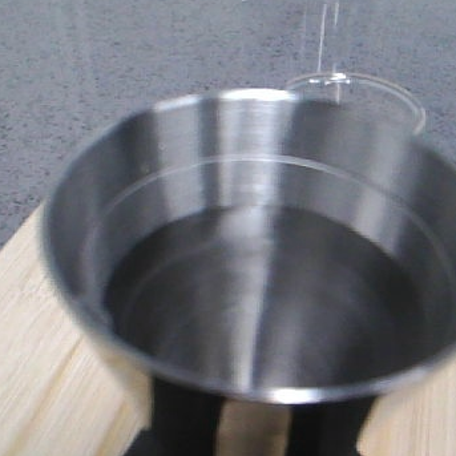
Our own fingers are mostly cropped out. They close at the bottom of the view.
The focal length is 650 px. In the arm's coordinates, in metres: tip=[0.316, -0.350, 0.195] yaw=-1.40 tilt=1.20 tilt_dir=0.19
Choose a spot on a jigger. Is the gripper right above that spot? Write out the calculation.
Jigger: at (270, 258)
Going straight down, the gripper lands at: (240, 450)
Gap right in the picture ≈ 0.004 m
Gap up in the picture ≈ 0.002 m
Picture right, in the arm's axes = (cos(yaw), sin(yaw)) = (cos(-1.40), sin(-1.40)) = (0.170, -0.985)
Picture up, in the arm's axes = (-sin(yaw), cos(yaw)) = (0.985, 0.170)
Move = gap right × picture right + gap up × picture up = 0.004 × (0.170, -0.985) + 0.002 × (0.985, 0.170) = (0.003, -0.004) m
Goal = tip + move = (0.316, -0.350) + (0.003, -0.004) = (0.319, -0.354) m
Length of the move = √(0.003² + (-0.004)²) = 0.005 m
Lined up (within 0.02 m)? 0.005 < 0.02, so yes
